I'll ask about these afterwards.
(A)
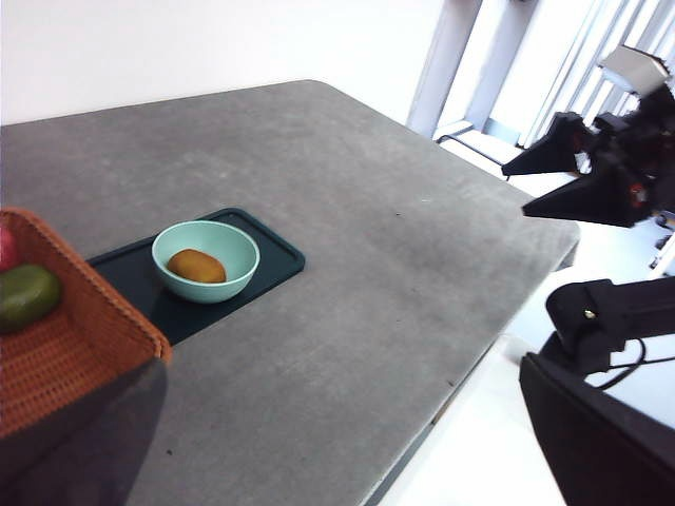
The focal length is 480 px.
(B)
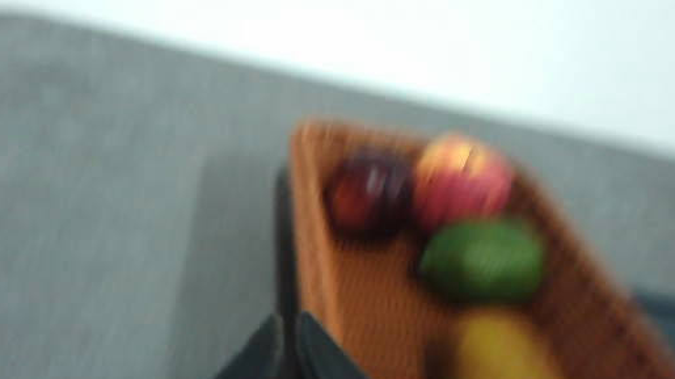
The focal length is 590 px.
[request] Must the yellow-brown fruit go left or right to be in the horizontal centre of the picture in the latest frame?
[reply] Left
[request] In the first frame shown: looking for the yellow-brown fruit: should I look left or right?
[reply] Left
